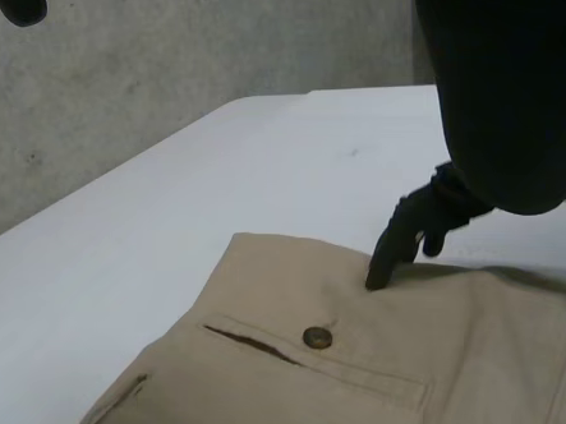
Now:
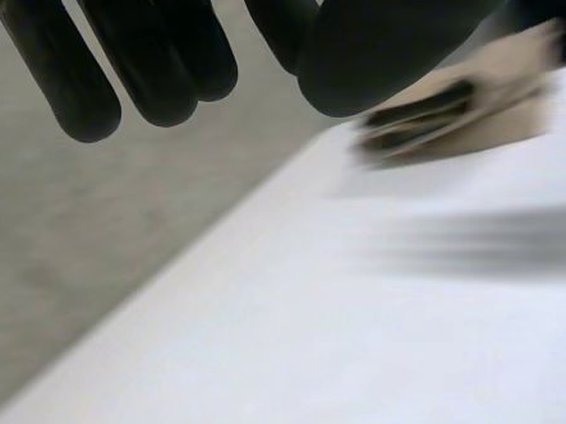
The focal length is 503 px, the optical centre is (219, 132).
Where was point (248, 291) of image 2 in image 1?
[104, 254]
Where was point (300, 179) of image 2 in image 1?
[190, 147]
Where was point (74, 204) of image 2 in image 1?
out of view
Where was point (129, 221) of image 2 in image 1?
[0, 161]
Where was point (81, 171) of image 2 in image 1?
out of view
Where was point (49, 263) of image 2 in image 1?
out of view
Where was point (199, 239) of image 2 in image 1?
[76, 190]
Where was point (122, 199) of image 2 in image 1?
out of view
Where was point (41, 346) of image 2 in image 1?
out of view
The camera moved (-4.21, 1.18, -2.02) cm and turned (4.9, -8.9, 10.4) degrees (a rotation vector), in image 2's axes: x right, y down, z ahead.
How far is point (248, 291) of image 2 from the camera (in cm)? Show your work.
Match in image 1: (104, 254)
Lens distortion: small
With the camera's turn undone = (104, 254) rotated by (-4.9, 8.9, -10.4) degrees = (209, 310)
Parallax in x = 209 − 248 = -39 px
Pixels from centre = 209 − 219 = -10 px
Depth = (focal length × move right − pixels from centre × move ahead) / parallax = (503 × (-4.21) − (-10) × (-2.02)) / (-39) = (-2117.63 − 20.2) / (-39) = -2137.83 / (-39) = 54.8 cm
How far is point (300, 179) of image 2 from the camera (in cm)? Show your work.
Match in image 1: (190, 147)
Lens distortion: small
With the camera's turn undone = (190, 147) rotated by (-4.9, 8.9, -10.4) degrees = (275, 188)
Parallax in x = 275 − 300 = -25 px
Pixels from centre = 275 − 219 = 56 px
Depth = (focal length × move right − pixels from centre × move ahead) / parallax = (503 × (-4.21) − 56 × (-2.02)) / (-25) = (-2117.63 − (-113.12)) / (-25) = -2004.51 / (-25) = 80.2 cm
